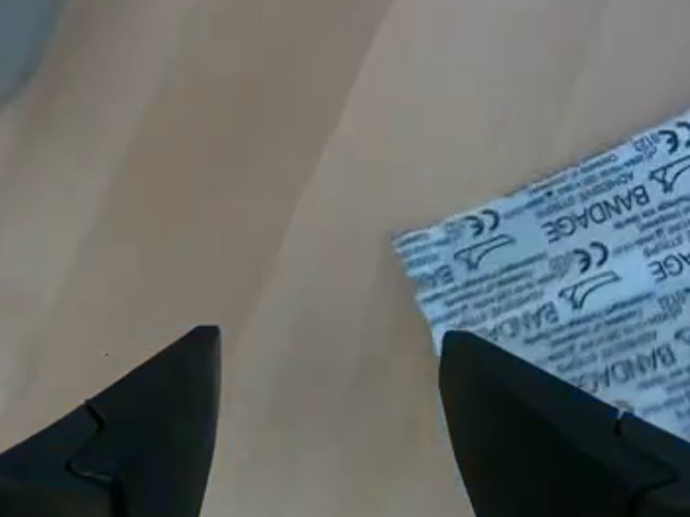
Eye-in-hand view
What distance is the point at column 246, row 514 from the camera at? Answer: 152 millimetres
Depth of the point at column 582, row 244 from the viewer? Answer: 148 millimetres
How much distance lies between the point at column 582, row 244 and the point at column 254, row 85, point to point? Answer: 87 millimetres
Tell me if the point at column 439, row 146 is beyond 300 millimetres from the camera. Answer: no
I'm wondering how far the point at column 36, row 374 is from the point at column 345, row 449. Answer: 83 millimetres
Find the distance between the point at column 345, row 449 and the camera. Answer: 151 millimetres
